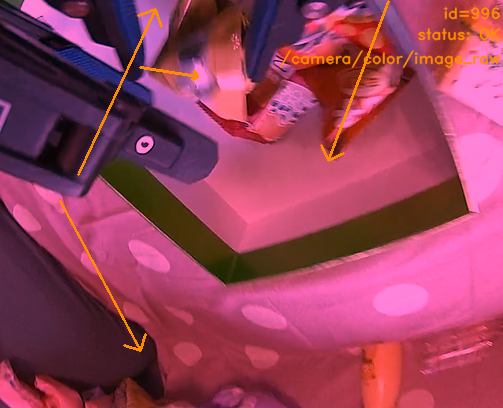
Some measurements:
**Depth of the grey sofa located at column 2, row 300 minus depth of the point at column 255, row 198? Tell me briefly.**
25.4 centimeters more distance.

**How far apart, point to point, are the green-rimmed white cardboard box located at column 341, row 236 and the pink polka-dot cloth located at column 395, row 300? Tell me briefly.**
The distance is about 20.0 centimeters.

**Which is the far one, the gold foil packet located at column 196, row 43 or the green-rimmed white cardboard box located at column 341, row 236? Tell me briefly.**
The green-rimmed white cardboard box is the more distant one.

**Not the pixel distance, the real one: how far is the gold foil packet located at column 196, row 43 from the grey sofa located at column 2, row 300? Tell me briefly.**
About 72.6 centimeters.

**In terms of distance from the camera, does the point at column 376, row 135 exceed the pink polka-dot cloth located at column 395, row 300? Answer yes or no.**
No

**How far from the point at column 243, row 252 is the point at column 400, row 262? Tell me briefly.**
~16.3 centimeters

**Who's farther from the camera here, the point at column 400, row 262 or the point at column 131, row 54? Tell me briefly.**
The point at column 400, row 262 is farther.

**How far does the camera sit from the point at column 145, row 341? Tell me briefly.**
73.8 centimeters from the camera.

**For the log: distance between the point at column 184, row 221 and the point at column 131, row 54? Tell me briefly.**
It's about 18.3 centimeters.

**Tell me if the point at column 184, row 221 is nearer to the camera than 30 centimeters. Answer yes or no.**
Yes

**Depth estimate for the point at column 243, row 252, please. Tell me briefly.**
Its depth is about 29.1 centimeters.

